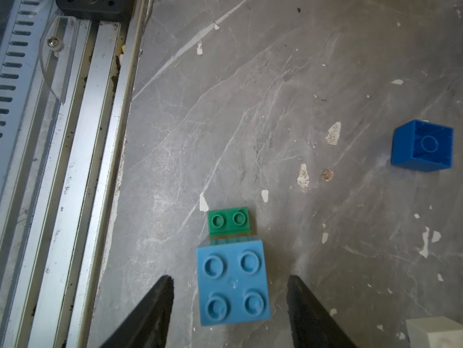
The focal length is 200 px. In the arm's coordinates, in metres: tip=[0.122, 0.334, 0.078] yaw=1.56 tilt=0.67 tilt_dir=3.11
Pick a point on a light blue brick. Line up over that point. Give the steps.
Light blue brick: at (232, 284)
Going straight down, the gripper lands at: (227, 286)
Offset right in the image ~ 0.002 m
Offset up in the image ~ 0.003 m
Image right, in the arm's axes = (cos(yaw), sin(yaw)) = (cos(1.56), sin(1.56)) = (0.011, 1.000)
Image up, in the arm's axes = (-sin(yaw), cos(yaw)) = (-1.000, 0.011)
Move = offset right * image right + offset up * image up = 0.002 * (0.011, 1.000) + 0.003 * (-1.000, 0.011) = (-0.003, 0.002) m
Target = tip + move = (0.122, 0.334) + (-0.003, 0.002) = (0.119, 0.336) m
Distance to move = sqrt((-0.003)**2 + 0.002**2) = 0.004 m
Already lined up (within 0.02 m)? 0.004 < 0.02, so yes
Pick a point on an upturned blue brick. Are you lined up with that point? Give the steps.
Upturned blue brick: at (422, 146)
Going straight down, the gripper lands at: (227, 286)
Offset right in the image ~ 0.159 m
Offset up in the image ~ 0.086 m
Image right, in the arm's axes = (cos(yaw), sin(yaw)) = (cos(1.56), sin(1.56)) = (0.011, 1.000)
Image up, in the arm's axes = (-sin(yaw), cos(yaw)) = (-1.000, 0.011)
Move = offset right * image right + offset up * image up = 0.159 * (0.011, 1.000) + 0.086 * (-1.000, 0.011) = (-0.084, 0.160) m
Target = tip + move = (0.122, 0.334) + (-0.084, 0.160) = (0.038, 0.494) m
Distance to move = sqrt((-0.084)**2 + 0.160**2) = 0.181 m
Lined up (within 0.02 m)? 0.181 >= 0.02, so no
